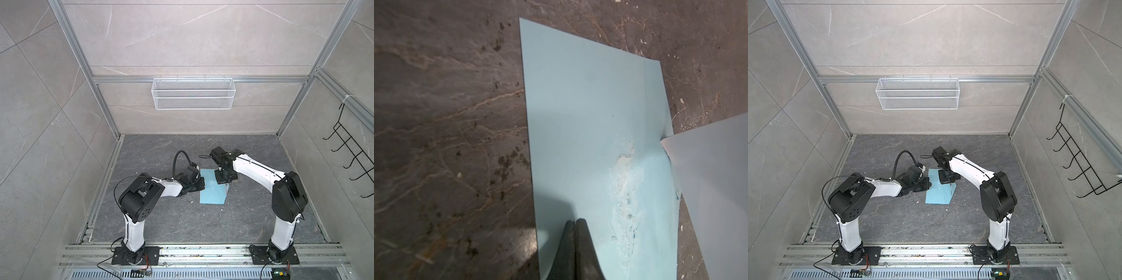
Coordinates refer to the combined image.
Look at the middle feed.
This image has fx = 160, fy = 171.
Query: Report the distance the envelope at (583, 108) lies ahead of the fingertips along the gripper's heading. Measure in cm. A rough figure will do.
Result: 4 cm.
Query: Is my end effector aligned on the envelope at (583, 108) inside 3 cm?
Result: No.
